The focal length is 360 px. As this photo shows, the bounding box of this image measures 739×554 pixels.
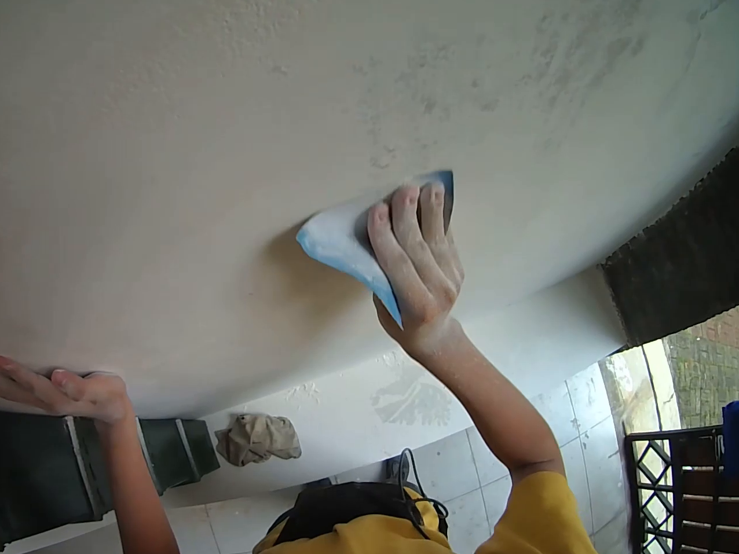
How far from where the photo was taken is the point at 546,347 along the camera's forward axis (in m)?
1.107

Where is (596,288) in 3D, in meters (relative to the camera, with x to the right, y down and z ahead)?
(0.815, 0.018, 1.084)

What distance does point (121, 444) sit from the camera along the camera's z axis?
26.9 centimetres

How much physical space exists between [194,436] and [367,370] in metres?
0.513

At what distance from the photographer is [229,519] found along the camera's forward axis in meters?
1.182

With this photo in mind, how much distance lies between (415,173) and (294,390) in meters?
0.813

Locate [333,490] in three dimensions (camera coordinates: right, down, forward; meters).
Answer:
(-0.041, 0.298, 0.435)

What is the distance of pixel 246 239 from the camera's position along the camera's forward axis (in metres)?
0.189

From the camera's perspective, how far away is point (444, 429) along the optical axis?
2.973ft

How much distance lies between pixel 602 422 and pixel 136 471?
1.972 meters

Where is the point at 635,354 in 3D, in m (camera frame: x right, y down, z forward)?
(1.734, 0.421, 1.769)

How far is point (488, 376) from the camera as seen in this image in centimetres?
33.1

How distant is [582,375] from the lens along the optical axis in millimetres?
1550

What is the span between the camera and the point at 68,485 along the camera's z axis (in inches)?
10.62

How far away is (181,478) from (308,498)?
0.394 m

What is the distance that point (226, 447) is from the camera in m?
0.801

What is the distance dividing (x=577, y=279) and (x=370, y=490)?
970mm
